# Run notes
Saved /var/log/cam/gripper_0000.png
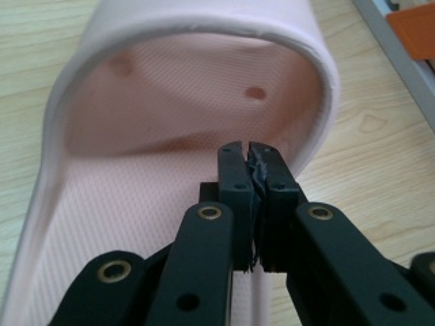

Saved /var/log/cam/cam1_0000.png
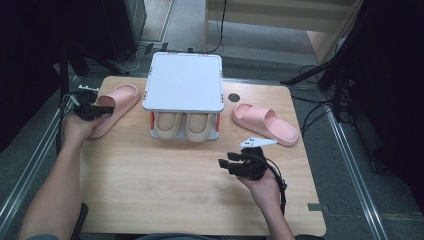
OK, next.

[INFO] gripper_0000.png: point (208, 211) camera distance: 77 millimetres.
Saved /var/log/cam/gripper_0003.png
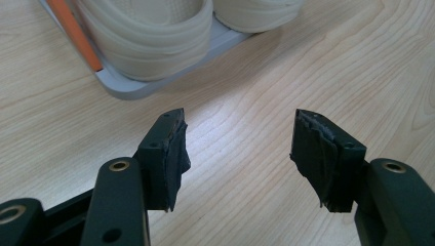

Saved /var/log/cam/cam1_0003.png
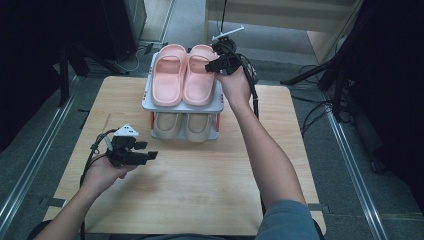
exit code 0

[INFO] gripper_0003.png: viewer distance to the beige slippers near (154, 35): 135 millimetres.
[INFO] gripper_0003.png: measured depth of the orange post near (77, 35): 153 millimetres.
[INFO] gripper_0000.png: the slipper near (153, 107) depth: 140 millimetres.
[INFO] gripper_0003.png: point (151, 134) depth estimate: 82 millimetres.
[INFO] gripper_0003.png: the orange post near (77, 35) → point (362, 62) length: 270 millimetres.
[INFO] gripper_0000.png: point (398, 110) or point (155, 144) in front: Point (155, 144).
